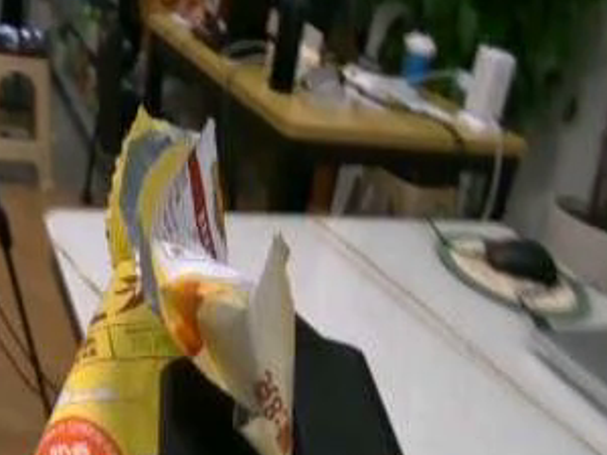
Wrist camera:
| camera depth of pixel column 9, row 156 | 293 centimeters. |
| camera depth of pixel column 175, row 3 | 244 centimeters. |
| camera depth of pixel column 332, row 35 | 208 centimeters. |
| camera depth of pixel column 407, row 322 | 82 centimeters. |
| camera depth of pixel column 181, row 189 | 14 centimeters. |
